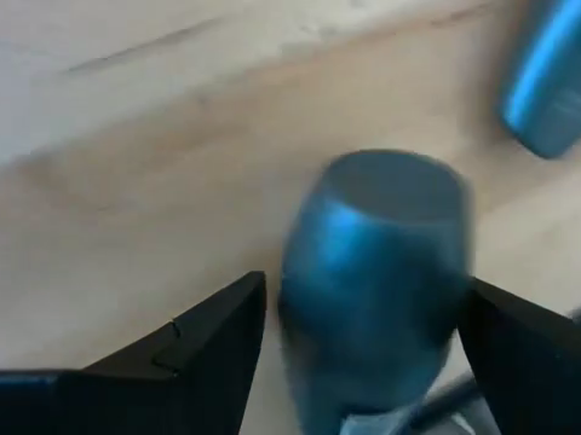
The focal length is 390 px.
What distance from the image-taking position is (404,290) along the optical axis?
8.3 centimetres

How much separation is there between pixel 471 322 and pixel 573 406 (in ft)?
0.107

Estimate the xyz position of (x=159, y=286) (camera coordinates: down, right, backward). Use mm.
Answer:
(19, -35, -109)

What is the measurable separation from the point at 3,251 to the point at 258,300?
0.198ft

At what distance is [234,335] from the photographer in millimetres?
81

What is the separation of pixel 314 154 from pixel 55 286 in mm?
74

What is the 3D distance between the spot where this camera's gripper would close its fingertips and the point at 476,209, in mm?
55

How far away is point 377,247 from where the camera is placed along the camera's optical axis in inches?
3.21

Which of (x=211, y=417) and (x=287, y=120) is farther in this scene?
(x=287, y=120)

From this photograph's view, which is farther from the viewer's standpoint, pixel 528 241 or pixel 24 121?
pixel 528 241

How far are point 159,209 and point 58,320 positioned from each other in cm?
3.9

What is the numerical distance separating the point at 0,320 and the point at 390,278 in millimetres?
95

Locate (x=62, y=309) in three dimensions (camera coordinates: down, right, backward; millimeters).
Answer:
(24, -58, -105)

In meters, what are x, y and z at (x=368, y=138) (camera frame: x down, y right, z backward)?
(-0.023, 0.022, -0.111)

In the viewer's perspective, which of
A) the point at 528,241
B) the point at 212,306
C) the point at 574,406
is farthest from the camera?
the point at 528,241

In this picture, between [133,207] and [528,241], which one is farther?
[528,241]

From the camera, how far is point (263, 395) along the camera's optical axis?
131mm

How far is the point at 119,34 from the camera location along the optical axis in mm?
87

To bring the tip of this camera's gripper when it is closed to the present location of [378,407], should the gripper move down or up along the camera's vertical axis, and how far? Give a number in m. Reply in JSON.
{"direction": "down", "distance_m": 0.027}

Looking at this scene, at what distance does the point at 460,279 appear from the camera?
8.8 centimetres

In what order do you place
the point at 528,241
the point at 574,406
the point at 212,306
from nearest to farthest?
the point at 574,406, the point at 212,306, the point at 528,241

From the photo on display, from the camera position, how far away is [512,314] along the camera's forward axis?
75 millimetres

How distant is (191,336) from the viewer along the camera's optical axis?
0.070m

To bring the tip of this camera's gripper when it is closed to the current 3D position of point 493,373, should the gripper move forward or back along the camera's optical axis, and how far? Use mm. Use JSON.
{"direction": "back", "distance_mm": 27}

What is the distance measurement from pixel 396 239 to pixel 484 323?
1.16 inches

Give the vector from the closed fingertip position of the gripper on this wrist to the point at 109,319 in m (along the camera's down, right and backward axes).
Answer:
(0.007, -0.068, -0.001)

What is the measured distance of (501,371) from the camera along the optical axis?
7.8 centimetres
